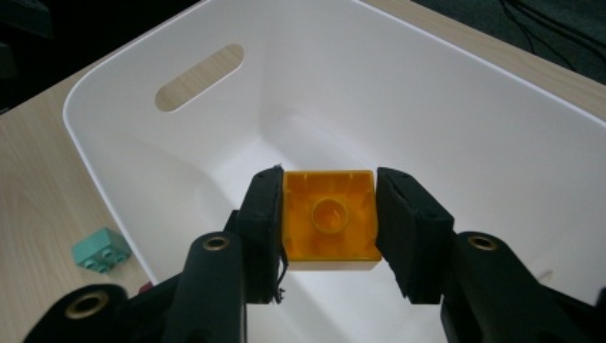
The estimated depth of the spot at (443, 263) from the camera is 7.2 cm.
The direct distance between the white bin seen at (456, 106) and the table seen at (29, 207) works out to 41.4 cm.
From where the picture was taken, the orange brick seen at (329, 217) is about 9.5 cm away.
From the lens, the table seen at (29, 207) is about 32.6 cm away.
